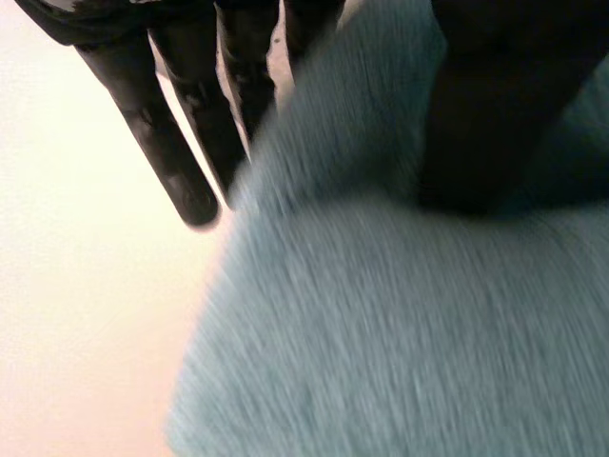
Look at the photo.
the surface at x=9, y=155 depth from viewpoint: 32.9 cm.
